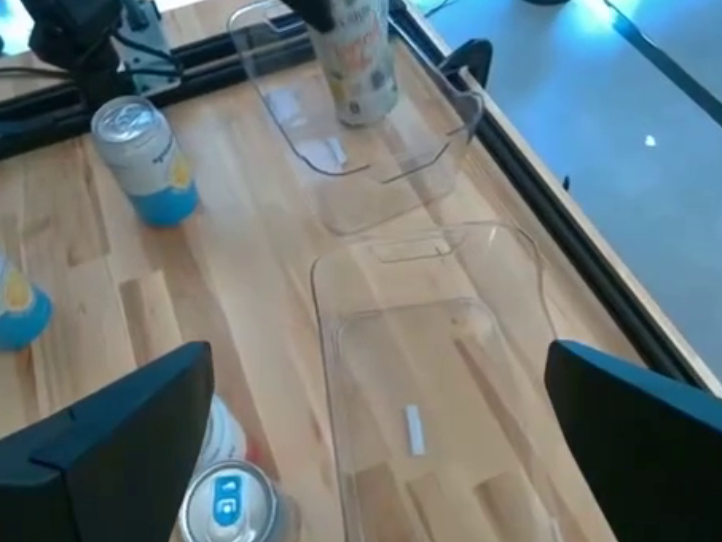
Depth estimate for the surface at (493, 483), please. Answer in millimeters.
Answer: 402
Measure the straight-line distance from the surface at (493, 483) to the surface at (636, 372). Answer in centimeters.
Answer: 35.0
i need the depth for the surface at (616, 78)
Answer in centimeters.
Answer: 184.8
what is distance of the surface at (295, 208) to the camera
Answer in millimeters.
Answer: 535
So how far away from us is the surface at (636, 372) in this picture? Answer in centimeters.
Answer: 9.0
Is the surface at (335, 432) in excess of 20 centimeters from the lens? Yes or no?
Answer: yes
